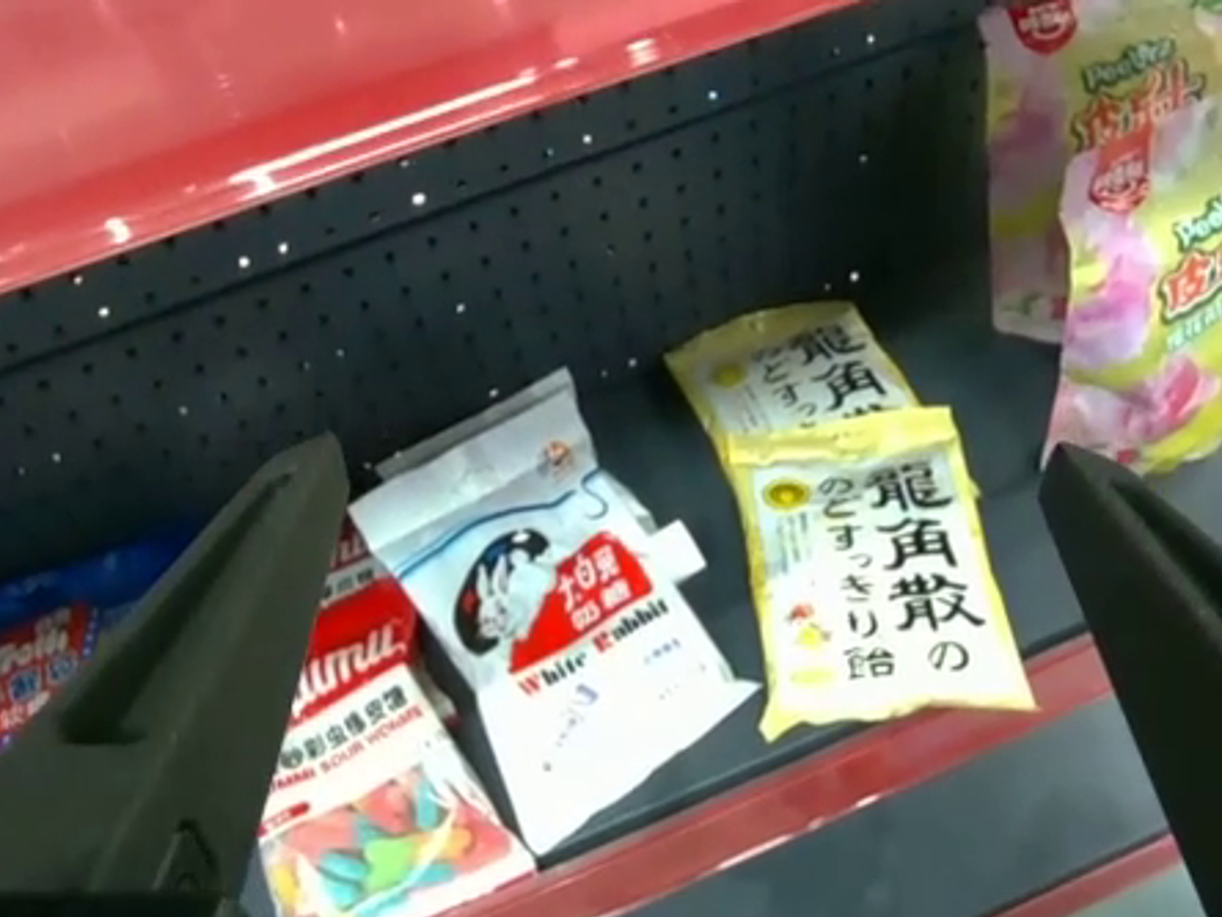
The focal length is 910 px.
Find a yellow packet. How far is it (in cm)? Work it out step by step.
Position in the image: (882, 607)
Edge pixels: (751, 586), (986, 557)
Size in the image = √((986 − 751)² + (586 − 557)²) = 237 px
Actual size ≈ 12.3 cm
Depth = focal length × actual size ÷ size in the image = 910 × 12.3 ÷ 237 = 47.2 cm
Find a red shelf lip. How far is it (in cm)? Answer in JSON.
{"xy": [1, 139], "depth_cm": 11.7}
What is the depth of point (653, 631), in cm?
46.5
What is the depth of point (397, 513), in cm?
50.5
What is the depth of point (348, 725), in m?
0.45
